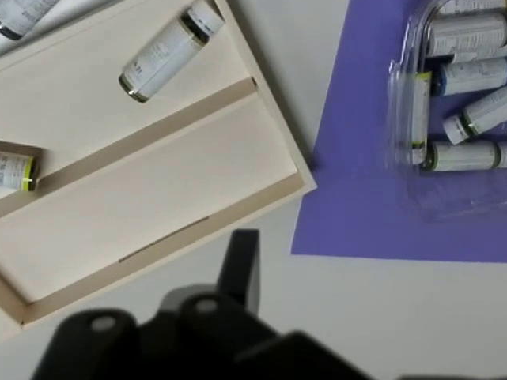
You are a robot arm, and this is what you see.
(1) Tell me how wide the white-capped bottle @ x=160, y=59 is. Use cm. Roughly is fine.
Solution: 3
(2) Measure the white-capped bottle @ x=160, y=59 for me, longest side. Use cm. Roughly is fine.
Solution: 8
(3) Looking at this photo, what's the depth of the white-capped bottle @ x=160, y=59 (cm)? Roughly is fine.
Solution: 37
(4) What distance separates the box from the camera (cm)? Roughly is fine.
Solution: 43
